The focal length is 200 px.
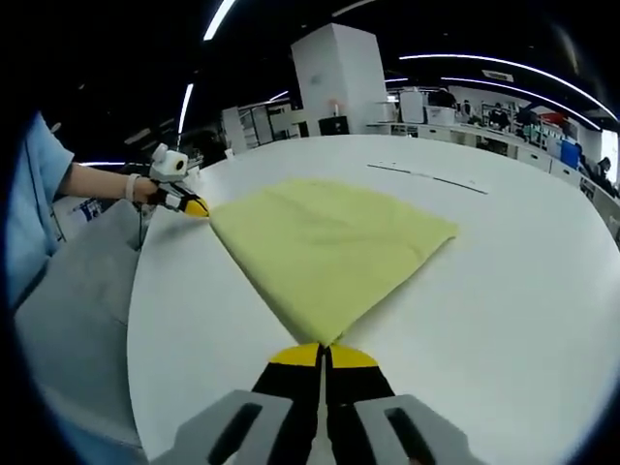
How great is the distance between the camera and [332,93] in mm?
2287

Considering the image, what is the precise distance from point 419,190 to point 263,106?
642.9cm

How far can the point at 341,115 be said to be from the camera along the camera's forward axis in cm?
240.4

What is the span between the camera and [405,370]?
0.103m

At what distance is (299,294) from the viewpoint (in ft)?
0.531

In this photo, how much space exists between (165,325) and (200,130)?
619.8cm

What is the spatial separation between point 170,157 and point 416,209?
469 mm

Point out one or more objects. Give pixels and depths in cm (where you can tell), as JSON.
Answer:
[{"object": "light blue sleeve", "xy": [52, 157]}, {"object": "garment", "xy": [325, 247], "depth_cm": 20.6}]

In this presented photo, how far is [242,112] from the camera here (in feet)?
15.418

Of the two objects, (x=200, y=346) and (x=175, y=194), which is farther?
(x=175, y=194)

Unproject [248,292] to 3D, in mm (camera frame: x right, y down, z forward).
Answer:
(-69, 42, 184)

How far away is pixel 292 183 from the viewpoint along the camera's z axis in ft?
1.382

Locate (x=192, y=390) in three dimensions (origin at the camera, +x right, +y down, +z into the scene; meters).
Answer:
(-0.096, 0.107, 0.102)

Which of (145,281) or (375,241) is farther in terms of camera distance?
(145,281)

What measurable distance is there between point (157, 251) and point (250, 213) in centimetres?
20.8

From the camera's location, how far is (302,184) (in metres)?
0.405

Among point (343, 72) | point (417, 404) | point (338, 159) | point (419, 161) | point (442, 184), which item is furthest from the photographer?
point (343, 72)

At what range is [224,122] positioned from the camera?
456.6cm
